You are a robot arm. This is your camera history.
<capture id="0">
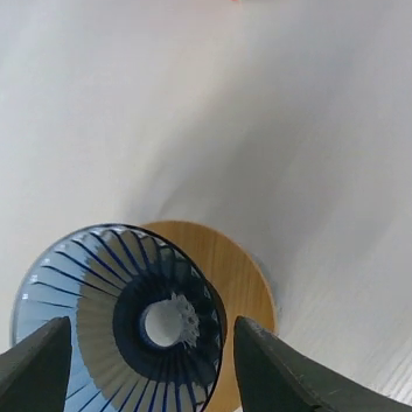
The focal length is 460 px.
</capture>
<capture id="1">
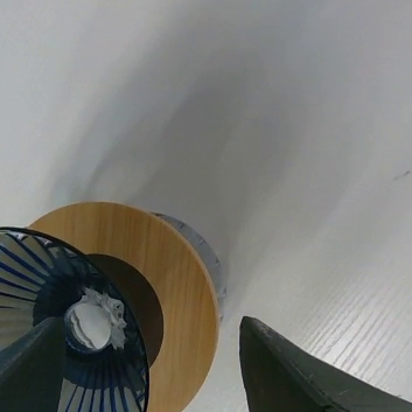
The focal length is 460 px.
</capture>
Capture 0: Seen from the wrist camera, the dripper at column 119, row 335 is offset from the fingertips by 2 cm to the left.
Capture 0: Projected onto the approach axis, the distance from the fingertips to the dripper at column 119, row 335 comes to 5 cm.
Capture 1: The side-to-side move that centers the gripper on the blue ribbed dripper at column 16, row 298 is 6 cm to the left.
